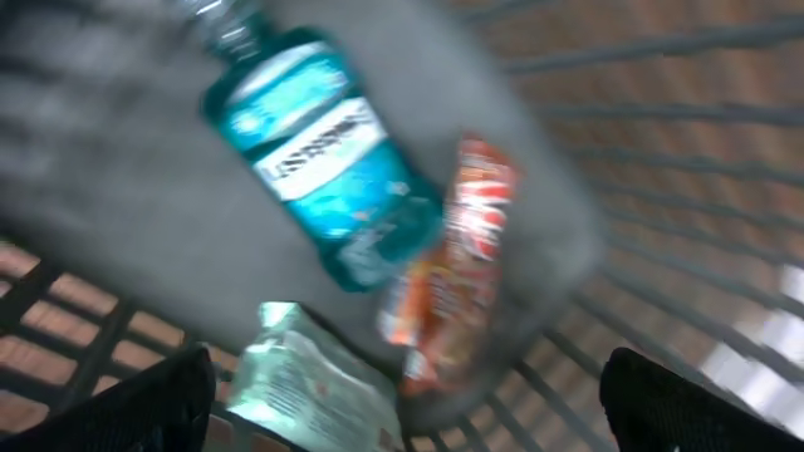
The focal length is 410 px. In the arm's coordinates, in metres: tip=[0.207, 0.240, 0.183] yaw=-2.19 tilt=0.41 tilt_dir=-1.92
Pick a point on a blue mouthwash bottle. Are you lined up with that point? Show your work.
Blue mouthwash bottle: at (319, 163)
Spot straight below the gripper: (302, 210)
Offset right in the image: about 0.010 m
Offset up in the image: about 0.024 m
Image right, in the arm's axes = (cos(yaw), sin(yaw)) = (cos(-2.19), sin(-2.19)) = (-0.580, -0.814)
Image up, in the arm's axes = (-sin(yaw), cos(yaw)) = (0.814, -0.580)
Move = offset right * image right + offset up * image up = 0.010 * (-0.580, -0.814) + 0.024 * (0.814, -0.580) = (0.014, -0.022) m
New position = tip + move = (0.207, 0.240) + (0.014, -0.022) = (0.221, 0.218) m
Distance to move = sqrt(0.014^2 + (-0.022)^2) = 0.026 m
Lined up (within 0.02 m)? 0.026 >= 0.02, so no
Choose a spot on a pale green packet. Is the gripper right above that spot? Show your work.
Pale green packet: at (308, 389)
Spot straight below the gripper: (302, 210)
Offset right in the image: about -0.008 m
Offset up in the image: about -0.093 m
Image right, in the arm's axes = (cos(yaw), sin(yaw)) = (cos(-2.19), sin(-2.19)) = (-0.580, -0.814)
Image up, in the arm's axes = (-sin(yaw), cos(yaw)) = (0.814, -0.580)
Move = offset right * image right + offset up * image up = -0.008 * (-0.580, -0.814) + (-0.093) * (0.814, -0.580) = (-0.071, 0.060) m
New position = tip + move = (0.207, 0.240) + (-0.071, 0.060) = (0.136, 0.300) m
Distance to move = sqrt((-0.071)^2 + 0.060^2) = 0.093 m
Lined up (within 0.02 m)? 0.093 >= 0.02, so no
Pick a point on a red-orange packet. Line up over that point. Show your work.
Red-orange packet: at (459, 263)
Spot straight below the gripper: (302, 210)
Offset right in the image: about 0.087 m
Offset up in the image: about -0.039 m
Image right, in the arm's axes = (cos(yaw), sin(yaw)) = (cos(-2.19), sin(-2.19)) = (-0.580, -0.814)
Image up, in the arm's axes = (-sin(yaw), cos(yaw)) = (0.814, -0.580)
Move = offset right * image right + offset up * image up = 0.087 * (-0.580, -0.814) + (-0.039) * (0.814, -0.580) = (-0.082, -0.048) m
New position = tip + move = (0.207, 0.240) + (-0.082, -0.048) = (0.125, 0.192) m
Distance to move = sqrt((-0.082)^2 + (-0.048)^2) = 0.095 m
Lined up to begin with (within 0.02 m)? 0.095 >= 0.02, so no
